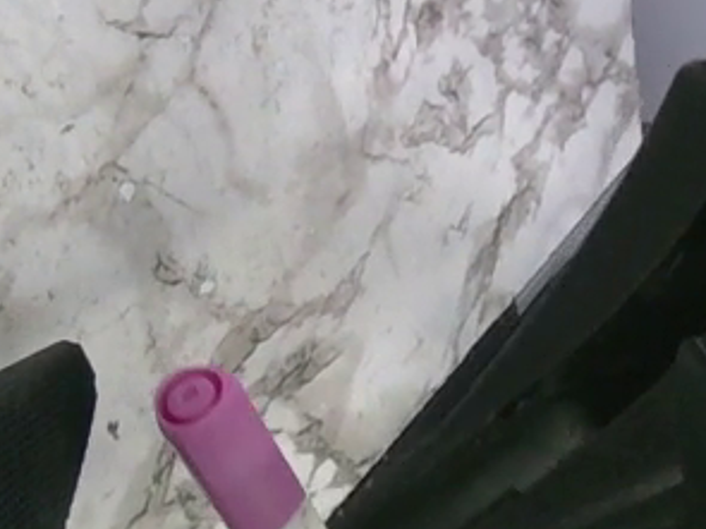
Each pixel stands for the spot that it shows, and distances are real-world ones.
point <398, 49> ↔ point <305, 408> distance	15 cm.
camera distance difference point <101, 264> vs point <10, 396>	17 cm.
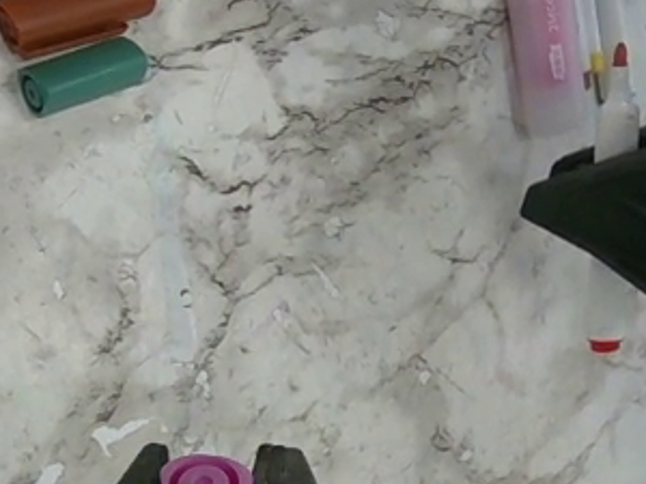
point <522, 276> ↔ point <453, 171> distance	6 cm.
